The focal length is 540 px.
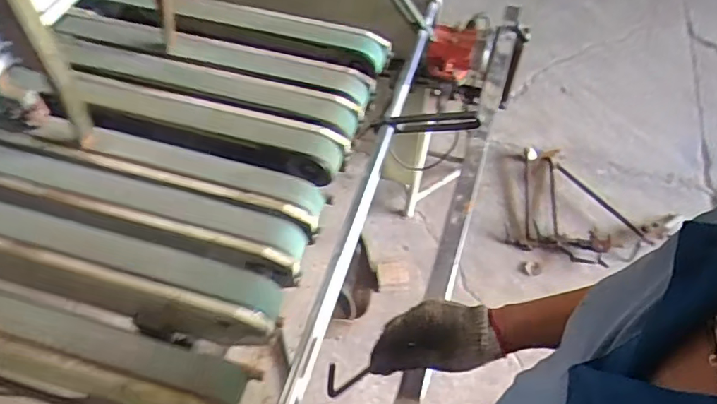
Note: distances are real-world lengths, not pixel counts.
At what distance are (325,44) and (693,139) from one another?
147.6 cm

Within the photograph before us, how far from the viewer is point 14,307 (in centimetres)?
64.1

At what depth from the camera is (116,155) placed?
75.3 cm

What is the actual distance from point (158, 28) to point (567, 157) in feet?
4.539

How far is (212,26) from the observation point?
924mm

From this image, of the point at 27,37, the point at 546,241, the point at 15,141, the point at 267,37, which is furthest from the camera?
the point at 546,241

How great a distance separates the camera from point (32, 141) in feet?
2.481

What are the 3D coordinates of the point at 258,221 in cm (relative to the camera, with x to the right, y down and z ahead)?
(-12.7, 2.5, 68.9)

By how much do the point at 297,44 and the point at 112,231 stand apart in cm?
41.7

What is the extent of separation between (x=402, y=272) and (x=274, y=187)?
2.952 feet

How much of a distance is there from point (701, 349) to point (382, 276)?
4.372ft

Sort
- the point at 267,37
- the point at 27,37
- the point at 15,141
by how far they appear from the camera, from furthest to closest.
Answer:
1. the point at 267,37
2. the point at 15,141
3. the point at 27,37

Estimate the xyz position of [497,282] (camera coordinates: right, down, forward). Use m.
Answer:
(0.405, 0.233, 1.579)

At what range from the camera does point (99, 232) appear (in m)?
0.680

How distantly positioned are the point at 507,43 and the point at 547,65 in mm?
1189

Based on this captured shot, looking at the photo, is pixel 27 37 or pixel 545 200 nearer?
pixel 27 37

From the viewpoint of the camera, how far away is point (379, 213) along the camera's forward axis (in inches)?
65.47

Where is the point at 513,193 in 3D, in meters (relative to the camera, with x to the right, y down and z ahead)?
(0.496, -0.028, 1.739)

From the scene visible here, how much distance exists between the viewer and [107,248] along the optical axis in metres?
0.668

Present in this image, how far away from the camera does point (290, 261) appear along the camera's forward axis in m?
0.675

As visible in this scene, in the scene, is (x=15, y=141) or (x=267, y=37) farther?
(x=267, y=37)

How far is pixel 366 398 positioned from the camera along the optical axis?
1.397m
